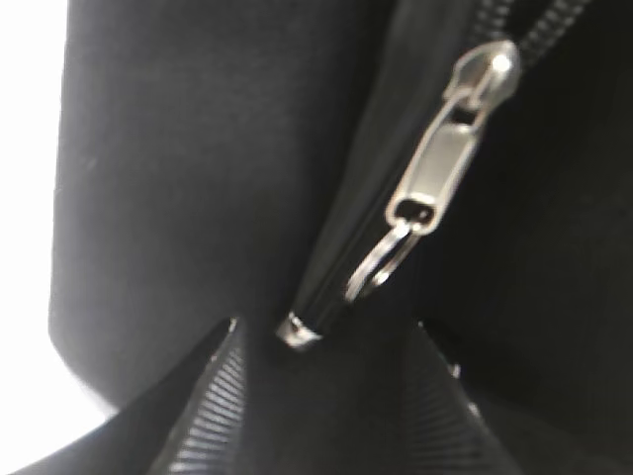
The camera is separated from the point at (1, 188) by 0.15 meters.
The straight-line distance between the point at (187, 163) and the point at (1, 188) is 0.06 meters.
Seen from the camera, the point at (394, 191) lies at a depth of 0.09 meters.
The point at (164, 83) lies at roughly 0.13 meters from the camera.
